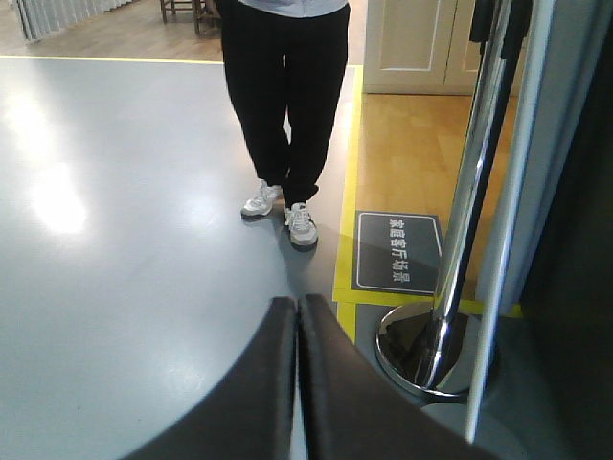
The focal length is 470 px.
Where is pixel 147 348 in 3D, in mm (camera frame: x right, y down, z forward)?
(-385, 366, 1247)

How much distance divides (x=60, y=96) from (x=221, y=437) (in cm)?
326.4

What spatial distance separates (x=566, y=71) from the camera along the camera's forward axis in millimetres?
949

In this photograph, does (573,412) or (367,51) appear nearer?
(573,412)

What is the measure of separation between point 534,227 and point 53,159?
2.01 meters

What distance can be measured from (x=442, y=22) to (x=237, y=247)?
6.582ft

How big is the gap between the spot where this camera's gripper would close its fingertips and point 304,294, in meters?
1.28

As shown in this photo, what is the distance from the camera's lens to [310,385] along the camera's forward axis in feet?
0.27

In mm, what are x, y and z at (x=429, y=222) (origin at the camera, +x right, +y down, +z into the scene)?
(478, 48, 1672)

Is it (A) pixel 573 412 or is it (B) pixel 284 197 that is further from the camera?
(B) pixel 284 197

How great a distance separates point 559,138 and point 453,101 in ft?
5.86

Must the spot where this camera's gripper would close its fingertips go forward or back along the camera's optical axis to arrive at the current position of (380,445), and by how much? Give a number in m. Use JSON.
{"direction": "back", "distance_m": 0.062}

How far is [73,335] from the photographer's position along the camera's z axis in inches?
50.86

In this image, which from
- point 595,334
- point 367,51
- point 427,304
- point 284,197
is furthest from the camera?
point 367,51

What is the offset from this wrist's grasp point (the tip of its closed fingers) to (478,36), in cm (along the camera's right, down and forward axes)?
(31.5, -32.5, 69.3)

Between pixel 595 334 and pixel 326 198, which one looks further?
pixel 326 198

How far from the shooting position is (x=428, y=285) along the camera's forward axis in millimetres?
1417

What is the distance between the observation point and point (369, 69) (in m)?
2.98

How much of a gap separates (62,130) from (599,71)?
93.10 inches

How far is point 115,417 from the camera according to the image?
3.555 ft

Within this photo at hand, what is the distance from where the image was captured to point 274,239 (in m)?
1.61

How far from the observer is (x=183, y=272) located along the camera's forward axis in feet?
4.89

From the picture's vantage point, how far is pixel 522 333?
1.29 m

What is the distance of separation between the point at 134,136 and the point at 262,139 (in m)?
1.05

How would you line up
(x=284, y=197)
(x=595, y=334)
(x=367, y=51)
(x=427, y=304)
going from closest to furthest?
(x=595, y=334), (x=427, y=304), (x=284, y=197), (x=367, y=51)

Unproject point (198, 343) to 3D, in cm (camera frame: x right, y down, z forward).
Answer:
(-25.5, 35.8, 126.1)

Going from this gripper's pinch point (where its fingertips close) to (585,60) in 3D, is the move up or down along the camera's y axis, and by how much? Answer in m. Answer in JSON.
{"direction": "up", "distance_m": 0.319}
